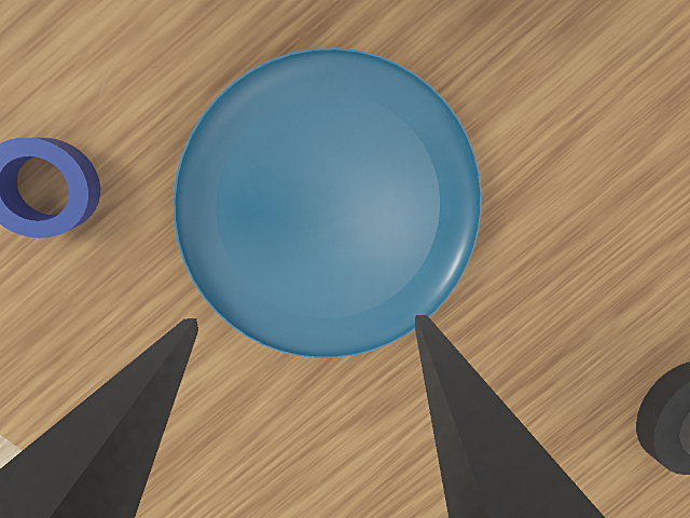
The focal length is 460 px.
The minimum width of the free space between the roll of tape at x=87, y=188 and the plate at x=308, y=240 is 4.0 centimeters.
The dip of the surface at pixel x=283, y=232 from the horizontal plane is 0°.
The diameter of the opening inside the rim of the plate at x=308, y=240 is 17.4 centimeters.
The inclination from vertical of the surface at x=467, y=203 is 54°.
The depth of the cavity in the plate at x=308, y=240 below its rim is 1.4 centimeters.
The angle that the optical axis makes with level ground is 72°.
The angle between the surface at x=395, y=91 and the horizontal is 26°.
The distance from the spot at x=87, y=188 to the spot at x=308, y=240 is 11.9 centimeters.
